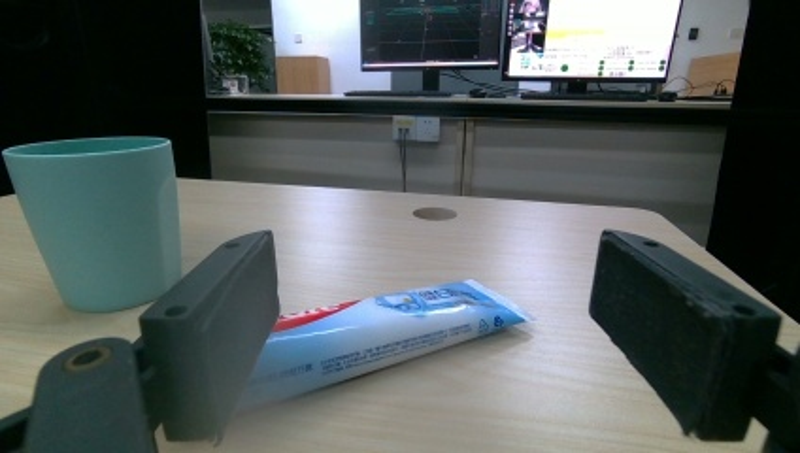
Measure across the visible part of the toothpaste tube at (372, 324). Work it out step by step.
Physical size ≈ 3.6 cm
Opposite edges: (364, 299), (385, 366)
Size in the image = √((385 - 364)² + (366 - 299)²) = 70 px
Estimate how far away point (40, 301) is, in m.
0.271
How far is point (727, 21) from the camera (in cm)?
266.8
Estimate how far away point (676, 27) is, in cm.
142.2
